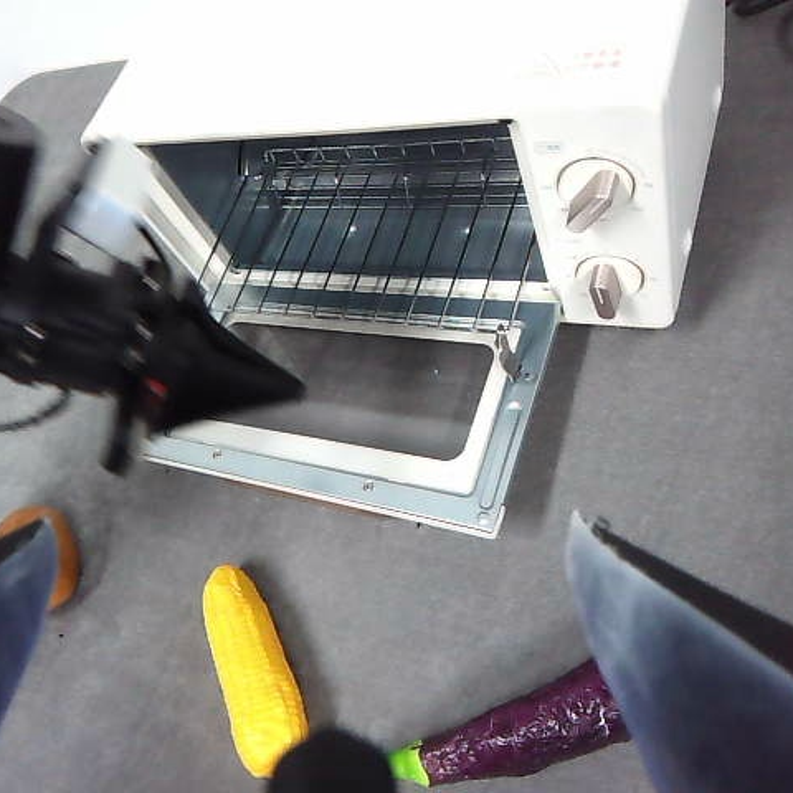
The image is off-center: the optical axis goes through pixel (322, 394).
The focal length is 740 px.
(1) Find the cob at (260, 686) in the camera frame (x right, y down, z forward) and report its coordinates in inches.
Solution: (-1.4, 6.7, 17.1)
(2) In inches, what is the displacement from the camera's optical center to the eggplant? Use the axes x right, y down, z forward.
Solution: (4.8, 6.5, 14.9)
